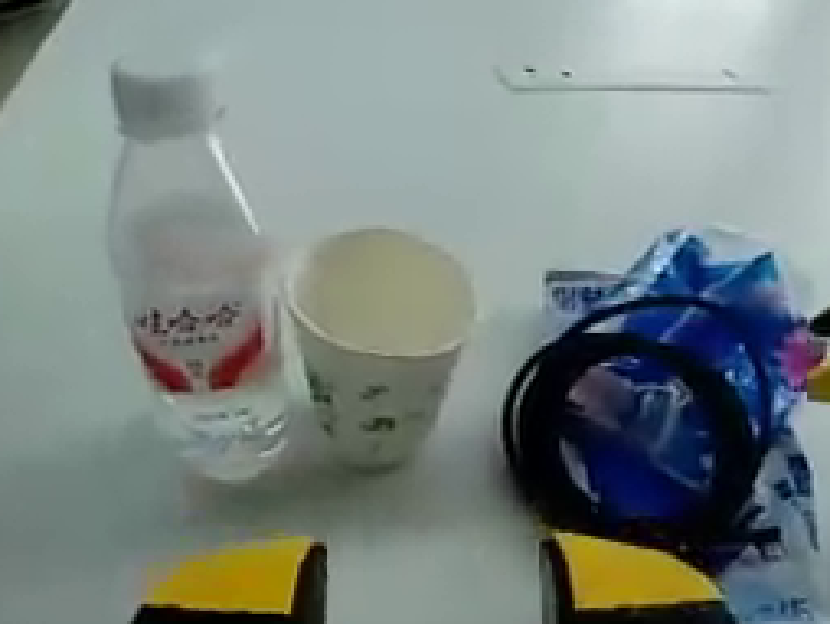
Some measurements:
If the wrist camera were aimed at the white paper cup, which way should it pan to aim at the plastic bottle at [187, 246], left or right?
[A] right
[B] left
[B]
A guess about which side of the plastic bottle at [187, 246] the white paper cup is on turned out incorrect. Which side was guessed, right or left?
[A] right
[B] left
[B]
